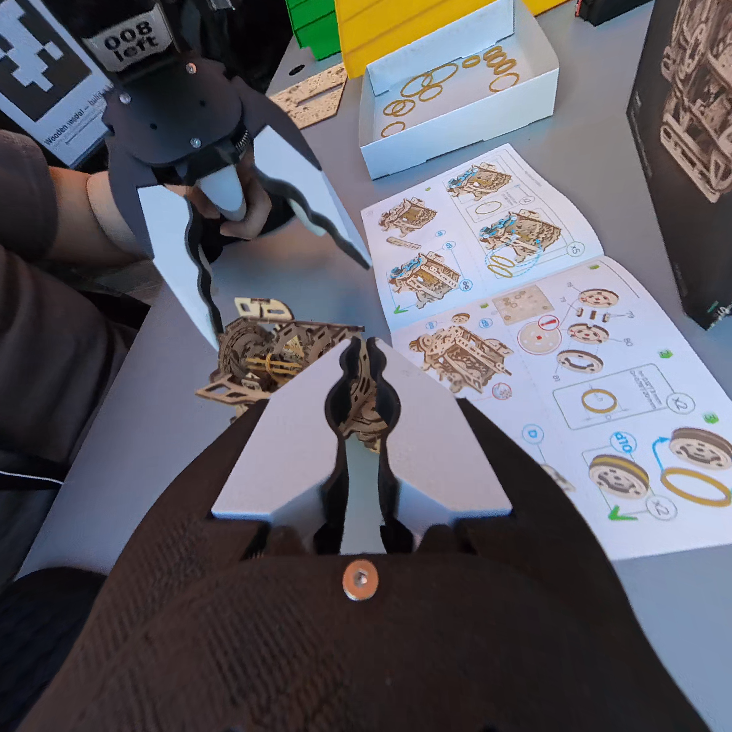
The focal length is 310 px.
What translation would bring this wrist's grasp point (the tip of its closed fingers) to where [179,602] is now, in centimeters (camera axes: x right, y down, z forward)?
(-2.7, 5.0, -10.5)

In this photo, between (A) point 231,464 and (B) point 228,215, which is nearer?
(A) point 231,464

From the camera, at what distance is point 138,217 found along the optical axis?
0.17 m

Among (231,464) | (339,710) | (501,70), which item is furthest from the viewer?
(501,70)

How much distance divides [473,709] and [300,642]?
0.02m

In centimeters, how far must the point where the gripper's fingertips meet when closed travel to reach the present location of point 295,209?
12.9

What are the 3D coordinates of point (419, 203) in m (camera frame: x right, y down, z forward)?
(0.048, -0.146, 0.277)

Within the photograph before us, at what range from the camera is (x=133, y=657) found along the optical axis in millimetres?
42

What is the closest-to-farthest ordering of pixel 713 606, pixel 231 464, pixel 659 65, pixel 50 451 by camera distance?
pixel 231 464, pixel 713 606, pixel 659 65, pixel 50 451

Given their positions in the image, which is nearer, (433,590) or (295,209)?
(433,590)

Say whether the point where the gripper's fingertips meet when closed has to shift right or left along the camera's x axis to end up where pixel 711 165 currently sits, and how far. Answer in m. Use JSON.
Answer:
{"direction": "right", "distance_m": 0.155}

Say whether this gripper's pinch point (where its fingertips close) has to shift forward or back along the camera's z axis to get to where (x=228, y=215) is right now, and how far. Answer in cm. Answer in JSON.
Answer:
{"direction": "forward", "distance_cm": 6.8}

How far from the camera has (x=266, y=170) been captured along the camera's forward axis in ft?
0.61

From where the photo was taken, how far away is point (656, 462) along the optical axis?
0.14 metres

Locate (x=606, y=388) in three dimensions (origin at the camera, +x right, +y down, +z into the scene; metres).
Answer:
(0.123, 0.012, 0.157)

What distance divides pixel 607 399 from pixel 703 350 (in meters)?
0.05

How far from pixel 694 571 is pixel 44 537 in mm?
427

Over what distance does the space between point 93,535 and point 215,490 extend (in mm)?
270

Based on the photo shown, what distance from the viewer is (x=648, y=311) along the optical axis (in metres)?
0.16

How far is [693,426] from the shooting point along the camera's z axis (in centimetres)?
13.9

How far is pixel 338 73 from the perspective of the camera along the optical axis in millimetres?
486

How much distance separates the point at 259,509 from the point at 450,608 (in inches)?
1.57

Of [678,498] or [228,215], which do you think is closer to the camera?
[678,498]

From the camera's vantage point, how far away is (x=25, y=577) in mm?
223

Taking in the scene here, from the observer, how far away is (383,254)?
0.26 m

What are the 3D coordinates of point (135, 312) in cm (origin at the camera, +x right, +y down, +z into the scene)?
(-44.4, -10.3, 59.2)

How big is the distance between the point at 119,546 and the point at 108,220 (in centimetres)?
34.8
